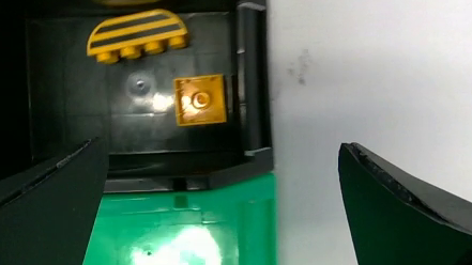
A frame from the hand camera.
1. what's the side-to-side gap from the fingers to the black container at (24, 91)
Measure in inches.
left 5.6 in
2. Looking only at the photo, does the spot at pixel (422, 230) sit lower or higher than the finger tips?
lower
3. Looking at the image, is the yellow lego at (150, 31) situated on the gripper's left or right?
left
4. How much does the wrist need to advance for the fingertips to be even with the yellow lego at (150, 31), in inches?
approximately 4.6 in
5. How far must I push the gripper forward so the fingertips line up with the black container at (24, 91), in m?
approximately 0.103 m
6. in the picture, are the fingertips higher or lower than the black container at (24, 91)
lower
